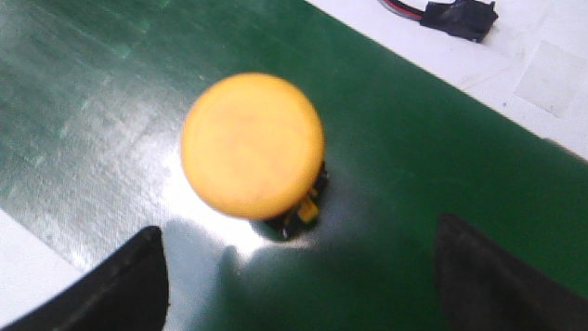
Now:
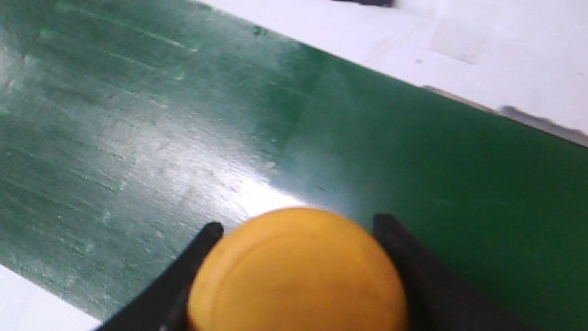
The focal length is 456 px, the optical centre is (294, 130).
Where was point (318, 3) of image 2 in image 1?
[406, 25]
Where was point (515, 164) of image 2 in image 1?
out of view
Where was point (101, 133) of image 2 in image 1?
hidden
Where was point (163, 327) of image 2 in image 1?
on the gripper
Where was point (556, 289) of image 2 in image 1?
out of view
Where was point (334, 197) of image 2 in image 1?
hidden
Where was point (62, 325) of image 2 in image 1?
hidden
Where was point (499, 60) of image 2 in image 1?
[584, 118]
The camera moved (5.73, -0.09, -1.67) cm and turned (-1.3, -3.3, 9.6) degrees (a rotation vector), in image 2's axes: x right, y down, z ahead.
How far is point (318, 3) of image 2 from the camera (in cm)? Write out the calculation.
Same point in image 1: (406, 25)
Lens distortion: small
With the camera's turn undone = (406, 25) rotated by (1.3, 3.3, -9.6) degrees = (414, -7)
Shift in x = 414 - 318 = 96 px
Pixels from centre = 414 - 294 = 120 px
Depth = (focal length * move right - pixels from centre * move ahead) / shift = (456 * 5.73 - 120 * (-1.67)) / 96 = (2612.88 - (-200.4)) / 96 = 2813.28 / 96 = 29.3 cm
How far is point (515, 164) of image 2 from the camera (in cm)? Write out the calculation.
Same point in image 1: out of view, so can't triangulate
Estimated depth ~ 18.8 cm
